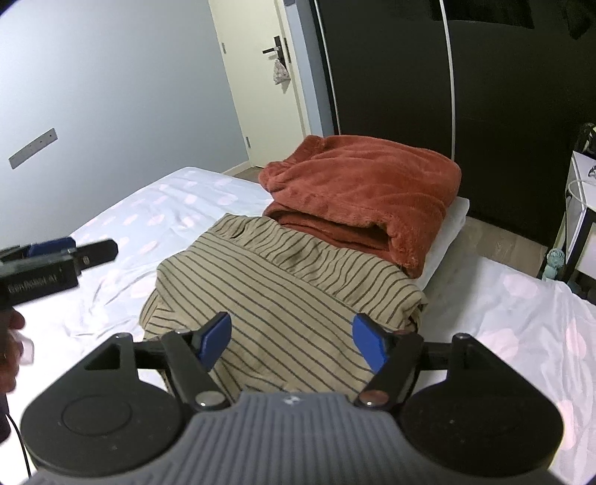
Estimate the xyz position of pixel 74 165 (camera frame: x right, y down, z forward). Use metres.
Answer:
(-1.525, -0.582, 1.442)

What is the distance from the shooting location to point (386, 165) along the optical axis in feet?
1.092

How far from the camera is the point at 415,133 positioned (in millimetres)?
1199

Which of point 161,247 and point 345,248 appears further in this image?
point 161,247

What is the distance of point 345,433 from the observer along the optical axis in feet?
0.146

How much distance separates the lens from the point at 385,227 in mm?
285

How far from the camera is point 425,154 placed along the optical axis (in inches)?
14.95

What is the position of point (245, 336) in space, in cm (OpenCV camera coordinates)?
(-4.5, 8.6, 26.1)

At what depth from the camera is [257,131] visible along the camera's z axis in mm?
2088

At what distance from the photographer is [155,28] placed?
4.587ft

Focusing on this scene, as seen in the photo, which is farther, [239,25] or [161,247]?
[239,25]

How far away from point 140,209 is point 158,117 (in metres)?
1.193

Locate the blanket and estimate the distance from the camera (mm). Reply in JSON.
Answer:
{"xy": [365, 190], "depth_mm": 315}

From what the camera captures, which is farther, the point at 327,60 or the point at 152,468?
the point at 327,60

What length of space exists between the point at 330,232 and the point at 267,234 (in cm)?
8.5

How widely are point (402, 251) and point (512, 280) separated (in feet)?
1.011

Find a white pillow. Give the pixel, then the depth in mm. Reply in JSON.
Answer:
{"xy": [447, 231], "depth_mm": 364}

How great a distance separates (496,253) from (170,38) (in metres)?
2.501

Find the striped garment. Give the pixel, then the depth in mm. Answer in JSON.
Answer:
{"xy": [283, 290], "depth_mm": 297}

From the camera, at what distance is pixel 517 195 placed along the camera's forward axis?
3.060ft
